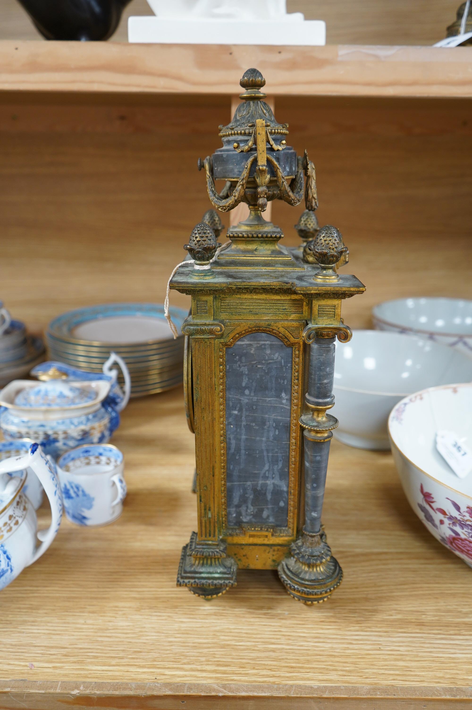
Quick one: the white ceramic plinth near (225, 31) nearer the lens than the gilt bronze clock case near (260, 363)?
nope
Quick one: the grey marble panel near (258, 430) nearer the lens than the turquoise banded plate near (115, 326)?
yep
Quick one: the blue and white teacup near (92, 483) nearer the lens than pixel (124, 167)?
yep
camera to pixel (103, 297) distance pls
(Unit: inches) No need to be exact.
roughly 41 inches
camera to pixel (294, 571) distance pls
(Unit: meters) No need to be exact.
roughly 0.57 meters
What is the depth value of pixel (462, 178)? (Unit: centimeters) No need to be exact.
roughly 98 centimeters
